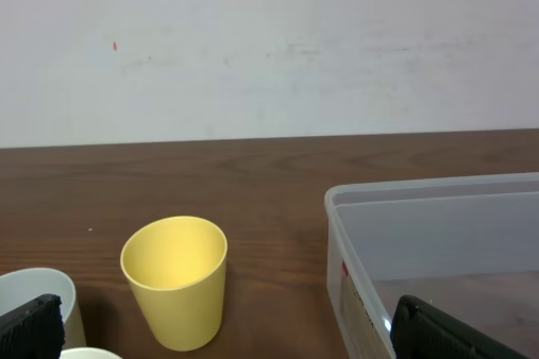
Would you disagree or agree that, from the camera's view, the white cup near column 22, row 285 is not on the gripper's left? disagree
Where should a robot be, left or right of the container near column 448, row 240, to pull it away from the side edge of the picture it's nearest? left
